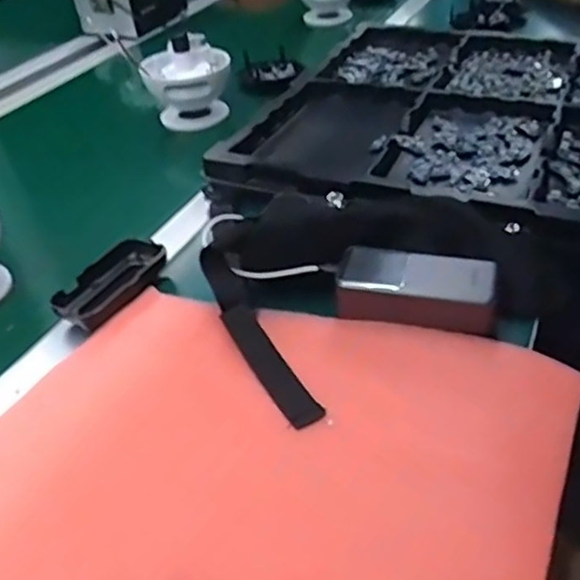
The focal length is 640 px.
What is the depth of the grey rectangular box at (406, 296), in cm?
53.4
